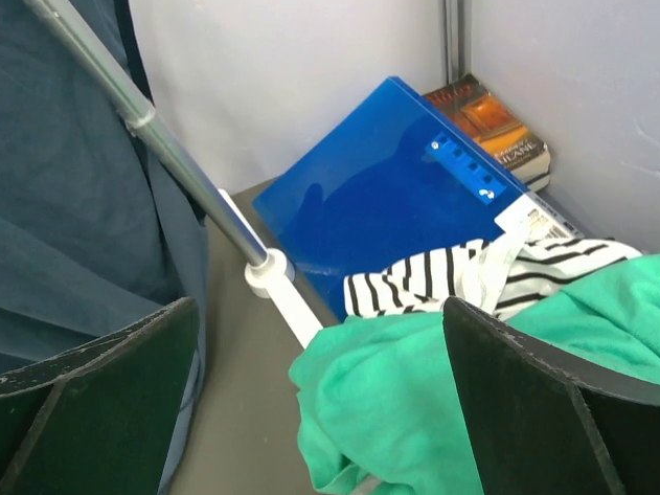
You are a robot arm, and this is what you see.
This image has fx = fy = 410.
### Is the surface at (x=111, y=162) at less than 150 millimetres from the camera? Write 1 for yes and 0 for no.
0

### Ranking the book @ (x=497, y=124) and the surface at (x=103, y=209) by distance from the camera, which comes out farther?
The book @ (x=497, y=124).

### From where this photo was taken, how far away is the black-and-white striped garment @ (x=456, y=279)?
Roughly 321 millimetres.

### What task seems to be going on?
Tidying up clothes

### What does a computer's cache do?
It keeps frequently used data close at hand so it can be accessed faster.

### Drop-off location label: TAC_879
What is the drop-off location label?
The drop-off location label is TAC_879.

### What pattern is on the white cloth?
It has black stripes.

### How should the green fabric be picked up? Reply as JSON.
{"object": "green fabric", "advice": "pinch a loose fold, close the grip gently and lift slowly"}

